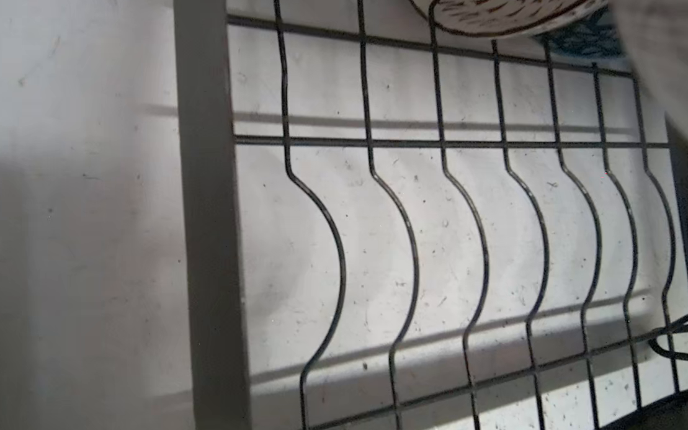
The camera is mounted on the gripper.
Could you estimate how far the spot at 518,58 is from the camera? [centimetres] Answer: 22.1 centimetres.
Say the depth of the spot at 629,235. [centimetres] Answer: 25.7 centimetres.
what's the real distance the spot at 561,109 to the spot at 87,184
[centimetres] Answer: 22.5 centimetres.
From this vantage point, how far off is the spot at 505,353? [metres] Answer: 0.204 metres.
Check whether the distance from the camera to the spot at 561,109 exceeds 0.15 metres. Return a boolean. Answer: True
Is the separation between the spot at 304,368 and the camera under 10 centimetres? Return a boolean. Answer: False
